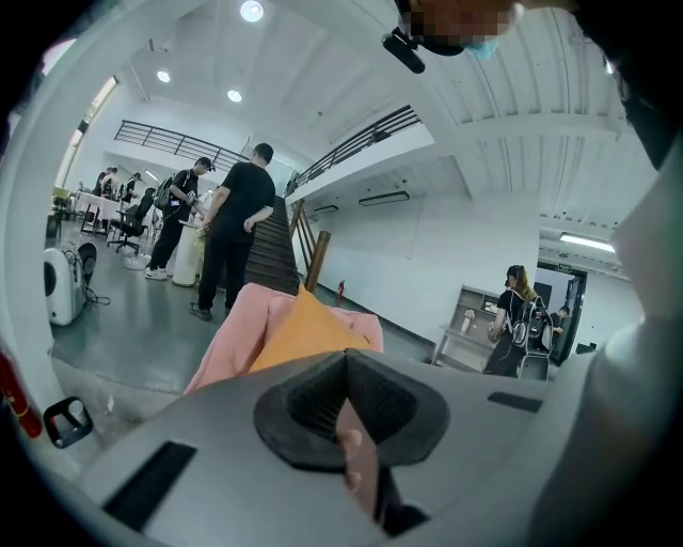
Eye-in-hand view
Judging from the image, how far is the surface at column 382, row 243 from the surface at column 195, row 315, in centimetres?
329.3 cm
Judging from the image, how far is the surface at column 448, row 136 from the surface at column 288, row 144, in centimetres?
642.6 cm
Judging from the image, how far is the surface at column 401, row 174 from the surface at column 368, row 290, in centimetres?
233.4 cm
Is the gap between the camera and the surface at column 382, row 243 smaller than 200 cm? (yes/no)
No
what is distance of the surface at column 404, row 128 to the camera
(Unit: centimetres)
202.2 cm
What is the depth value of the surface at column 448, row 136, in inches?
46.0 in
